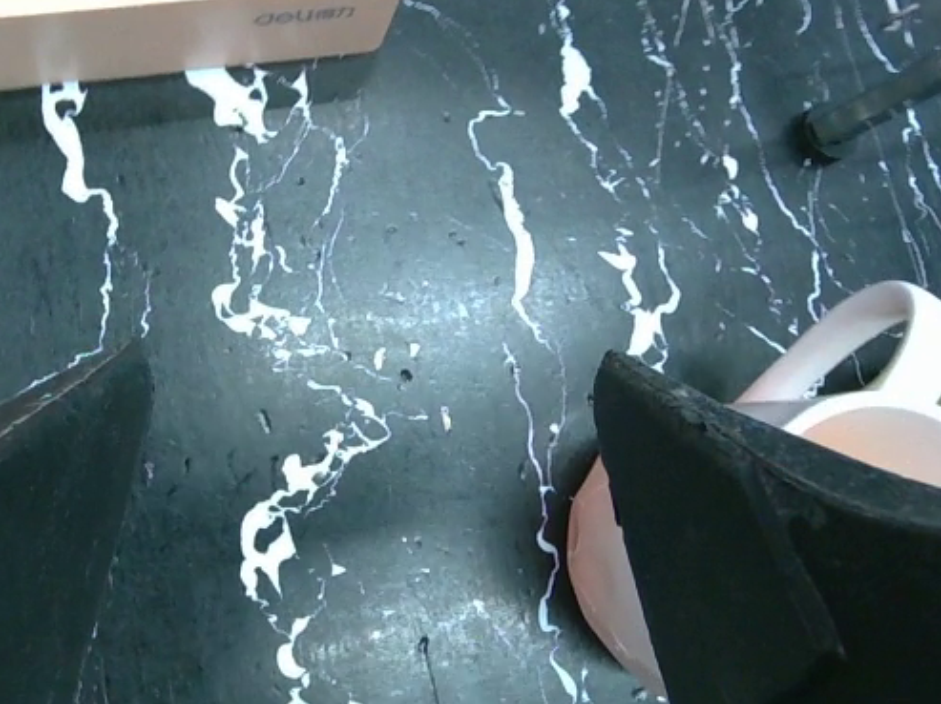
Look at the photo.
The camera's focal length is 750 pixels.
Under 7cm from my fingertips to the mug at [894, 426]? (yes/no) no
